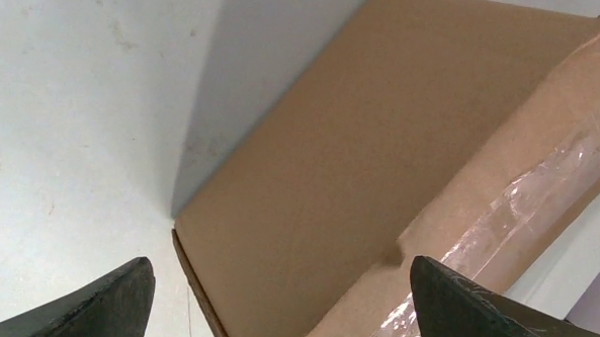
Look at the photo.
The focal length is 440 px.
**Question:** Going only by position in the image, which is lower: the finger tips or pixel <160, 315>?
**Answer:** Pixel <160, 315>

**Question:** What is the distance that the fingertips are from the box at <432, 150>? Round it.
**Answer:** Around 3 in

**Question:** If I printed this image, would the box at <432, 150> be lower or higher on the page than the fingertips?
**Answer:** Higher

